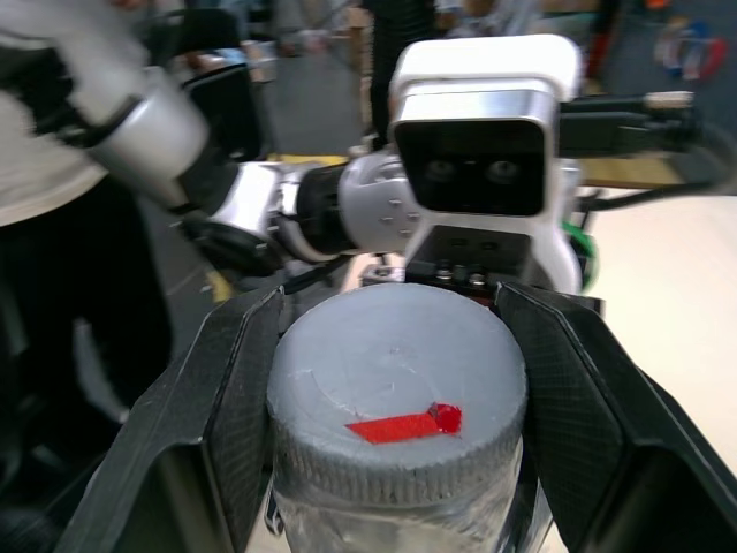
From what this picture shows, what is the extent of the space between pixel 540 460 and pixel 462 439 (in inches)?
0.76

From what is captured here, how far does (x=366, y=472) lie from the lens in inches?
2.62

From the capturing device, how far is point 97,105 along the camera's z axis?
0.731 feet

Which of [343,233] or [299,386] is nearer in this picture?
[299,386]

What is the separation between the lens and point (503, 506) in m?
0.08

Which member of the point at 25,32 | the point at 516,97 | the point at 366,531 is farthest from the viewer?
the point at 25,32

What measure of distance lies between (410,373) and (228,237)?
0.747 feet

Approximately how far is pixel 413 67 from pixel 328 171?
0.529ft

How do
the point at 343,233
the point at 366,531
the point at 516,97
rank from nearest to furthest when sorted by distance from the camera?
the point at 366,531 < the point at 516,97 < the point at 343,233

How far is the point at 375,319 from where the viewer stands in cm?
9.1

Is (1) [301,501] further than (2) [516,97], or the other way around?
(2) [516,97]

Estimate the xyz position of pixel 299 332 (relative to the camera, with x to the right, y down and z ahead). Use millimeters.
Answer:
(-12, 11, 91)

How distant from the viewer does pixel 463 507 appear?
7.1cm

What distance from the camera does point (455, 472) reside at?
2.61 inches

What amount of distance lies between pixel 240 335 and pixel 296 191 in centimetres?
22.2

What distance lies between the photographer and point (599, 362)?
0.06 m

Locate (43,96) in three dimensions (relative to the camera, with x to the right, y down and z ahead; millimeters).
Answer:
(-148, -83, 209)

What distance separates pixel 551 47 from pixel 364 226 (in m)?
0.16

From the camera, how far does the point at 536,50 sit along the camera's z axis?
114 millimetres

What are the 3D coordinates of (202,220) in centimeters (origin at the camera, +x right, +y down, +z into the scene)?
(-10.0, -3.5, 28.5)

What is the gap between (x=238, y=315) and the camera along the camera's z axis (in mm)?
77

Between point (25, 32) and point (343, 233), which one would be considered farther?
point (343, 233)

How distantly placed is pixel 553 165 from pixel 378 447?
0.286 ft
